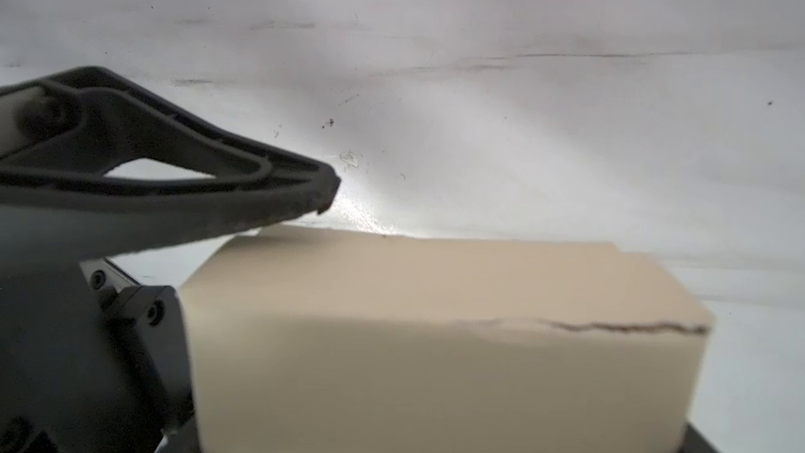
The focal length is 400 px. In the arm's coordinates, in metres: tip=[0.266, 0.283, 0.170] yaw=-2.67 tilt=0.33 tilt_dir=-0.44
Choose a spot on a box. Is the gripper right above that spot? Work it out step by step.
Box: at (449, 386)
Going straight down, the gripper lands at: (423, 415)
Error right in the picture ≈ 0.009 m
Error up in the picture ≈ 0.024 m
Picture right, in the arm's axes = (cos(yaw), sin(yaw)) = (cos(-2.67), sin(-2.67)) = (-0.891, -0.454)
Picture up, in the arm's axes = (-sin(yaw), cos(yaw)) = (0.454, -0.891)
Move = error right × picture right + error up × picture up = 0.009 × (-0.891, -0.454) + 0.024 × (0.454, -0.891) = (0.003, -0.025) m
Goal = tip + move = (0.266, 0.283) + (0.003, -0.025) = (0.269, 0.258) m
Length of the move = √(0.003² + (-0.025)²) = 0.025 m
Lined up (within 0.02 m)? 0.025 ≥ 0.02, so no
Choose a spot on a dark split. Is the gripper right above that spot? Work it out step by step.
Dark split: at (623, 326)
Going straight down, the gripper lands at: (423, 415)
Error right in the picture ≈ 0.036 m
Error up in the picture ≈ 0.035 m
Picture right, in the arm's axes = (cos(yaw), sin(yaw)) = (cos(-2.67), sin(-2.67)) = (-0.891, -0.454)
Picture up, in the arm's axes = (-sin(yaw), cos(yaw)) = (0.454, -0.891)
Move = error right × picture right + error up × picture up = 0.036 × (-0.891, -0.454) + 0.035 × (0.454, -0.891) = (-0.016, -0.048) m
Goal = tip + move = (0.266, 0.283) + (-0.016, -0.048) = (0.250, 0.235) m
Length of the move = √((-0.016)² + (-0.048)²) = 0.051 m
Lined up (within 0.02 m)? 0.051 ≥ 0.02, so no
